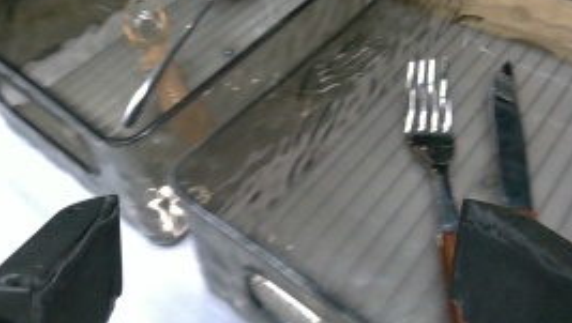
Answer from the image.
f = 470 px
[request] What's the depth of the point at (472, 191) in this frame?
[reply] The depth of the point at (472, 191) is 23.4 cm.
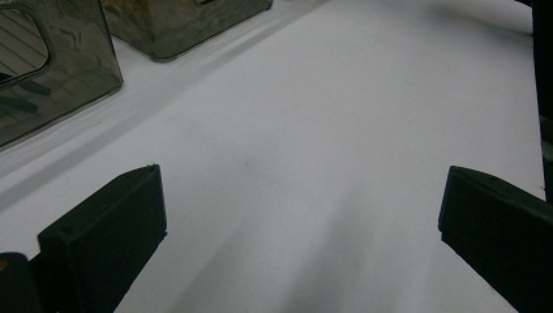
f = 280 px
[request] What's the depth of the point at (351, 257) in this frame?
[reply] The depth of the point at (351, 257) is 13.6 cm.
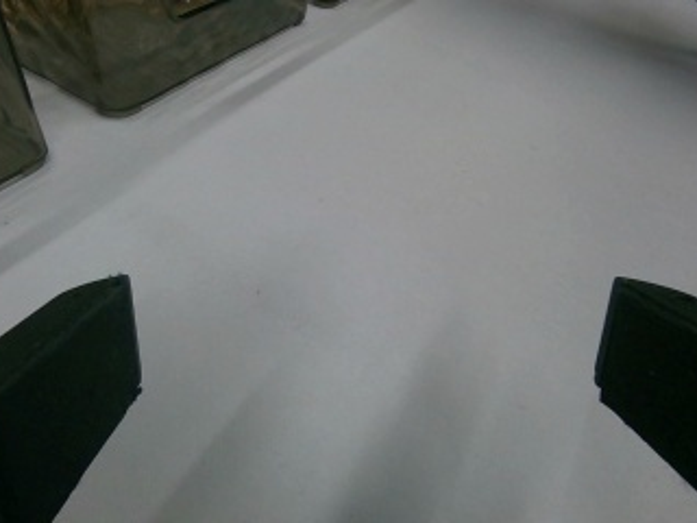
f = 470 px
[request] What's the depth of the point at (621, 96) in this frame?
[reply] The depth of the point at (621, 96) is 30.3 cm.
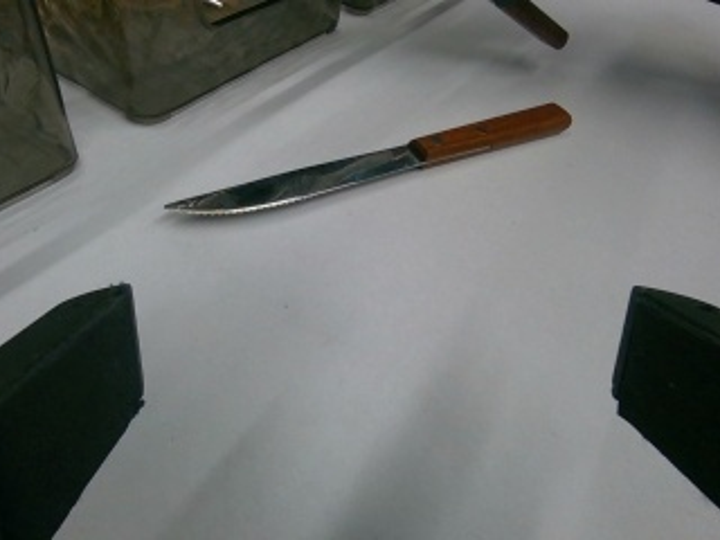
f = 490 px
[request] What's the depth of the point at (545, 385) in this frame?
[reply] The depth of the point at (545, 385) is 15.9 cm.
